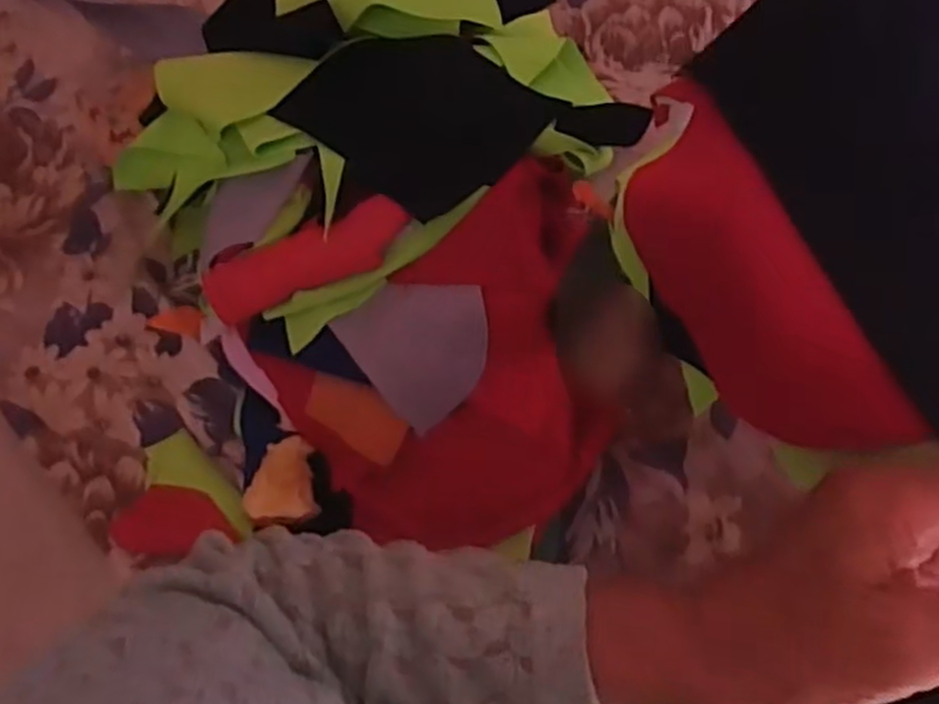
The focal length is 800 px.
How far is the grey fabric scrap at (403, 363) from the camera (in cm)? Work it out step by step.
Opposite edges: (383, 286), (469, 395)
True span ≈ 9.3 cm
Span in pixels = √((469 − 383)² + (395 − 286)²) = 139 px
Depth = focal length × true span / span in pixels = 800 × 9.3 / 139 = 53.5 cm
